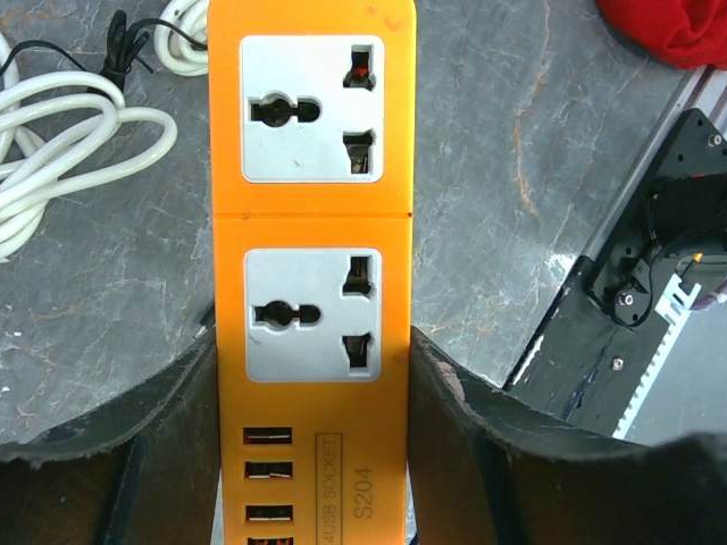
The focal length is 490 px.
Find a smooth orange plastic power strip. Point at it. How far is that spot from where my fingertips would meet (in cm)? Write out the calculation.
Where the fingertips would meet: at (315, 335), depth ~ 14.9 cm
Smooth orange plastic power strip: at (342, 491), depth ~ 12.6 cm
Forward = object depth - fingertip depth = 12.6 - 14.9 = -2.3 cm
Right of the fingertips ~ 0.7 cm
Down from the fingertips ~ 3.7 cm
Straight-line distance = sqrt(forward**2 + right**2 + down**2) = sqrt((-2.3)**2 + 0.7**2 + 3.7**2) = 4.4 cm
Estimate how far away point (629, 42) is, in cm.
41.1
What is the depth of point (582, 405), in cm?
40.1
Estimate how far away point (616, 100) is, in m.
0.408
